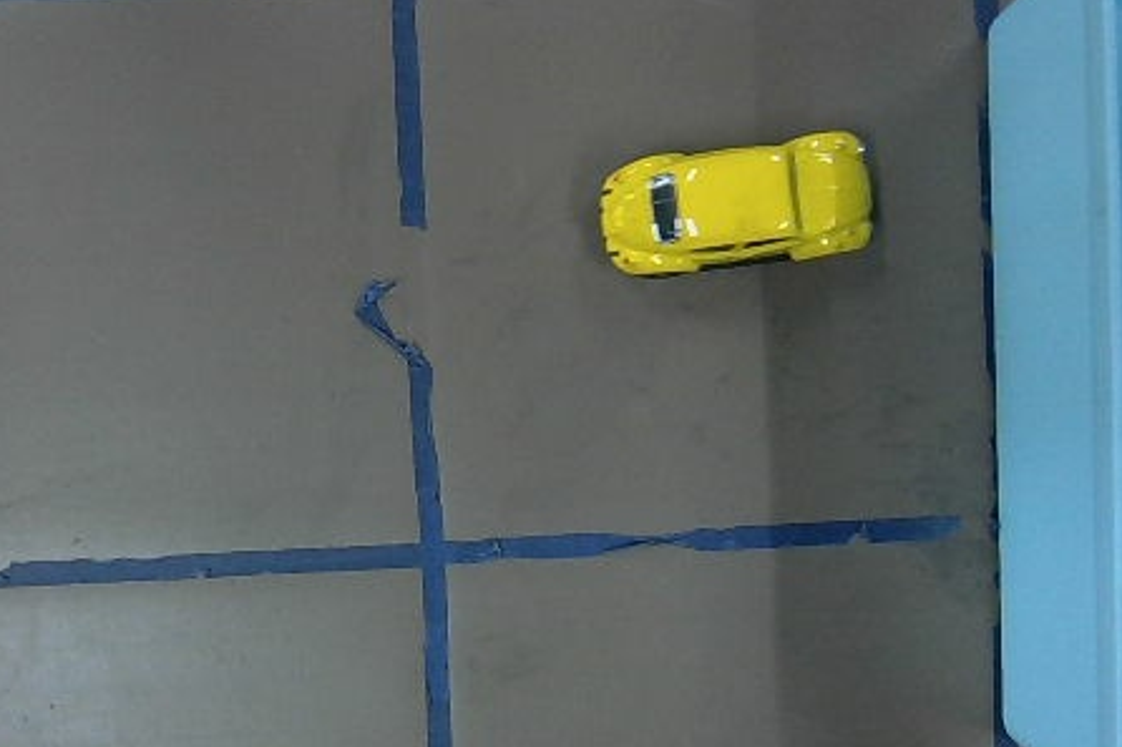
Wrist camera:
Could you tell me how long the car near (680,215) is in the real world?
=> I'd say 103 mm.
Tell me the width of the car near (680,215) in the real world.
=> About 44 mm, judging by the image.
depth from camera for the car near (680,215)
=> I'd estimate 457 mm.
